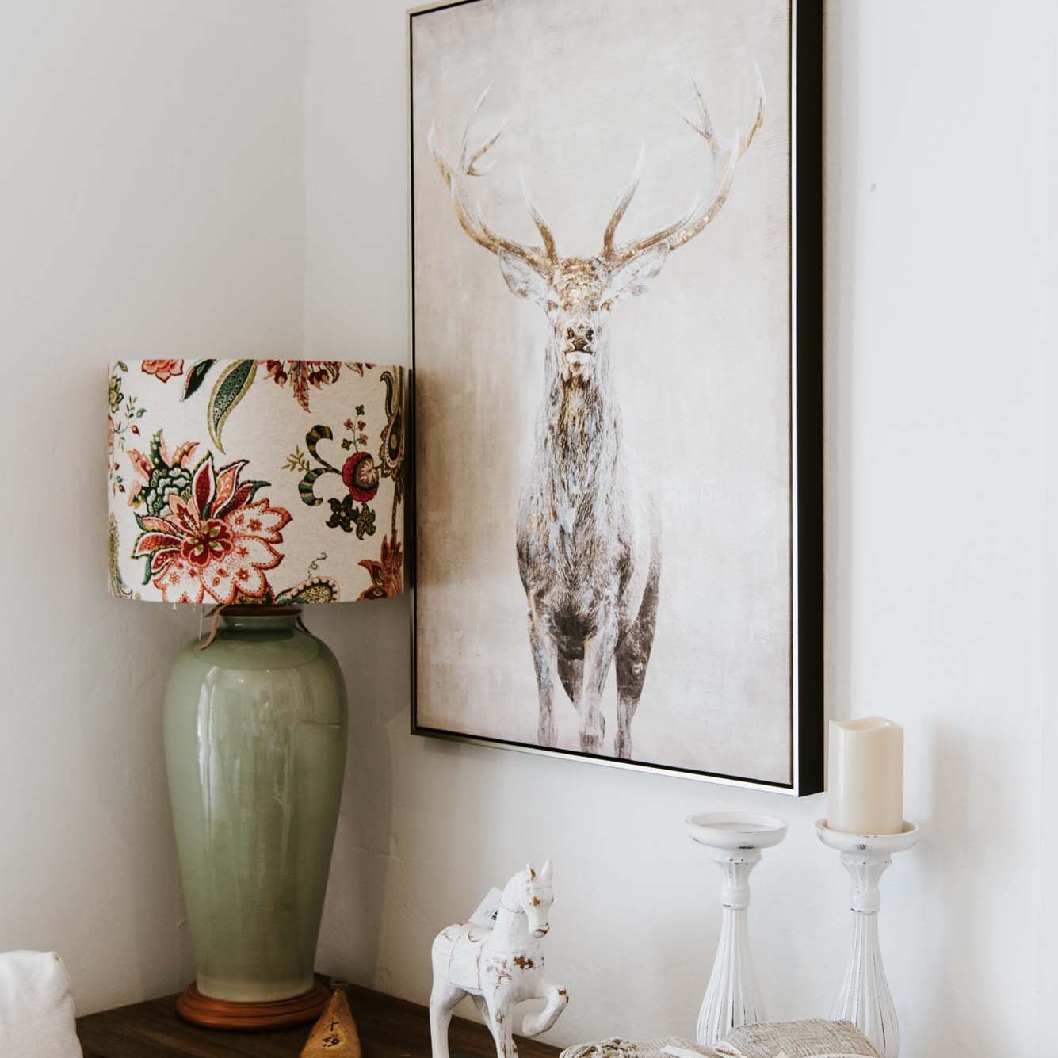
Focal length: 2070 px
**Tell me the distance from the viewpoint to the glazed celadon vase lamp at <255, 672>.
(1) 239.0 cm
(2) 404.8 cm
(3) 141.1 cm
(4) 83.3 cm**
1

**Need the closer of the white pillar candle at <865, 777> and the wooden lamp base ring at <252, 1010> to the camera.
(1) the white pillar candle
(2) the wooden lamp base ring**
1

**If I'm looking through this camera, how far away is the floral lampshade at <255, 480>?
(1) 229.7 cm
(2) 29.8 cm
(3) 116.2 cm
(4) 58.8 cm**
1

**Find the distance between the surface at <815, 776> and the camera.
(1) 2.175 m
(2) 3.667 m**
1

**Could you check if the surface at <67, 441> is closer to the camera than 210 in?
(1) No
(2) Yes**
2

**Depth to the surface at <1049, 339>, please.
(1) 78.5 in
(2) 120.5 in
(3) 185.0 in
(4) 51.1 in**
1

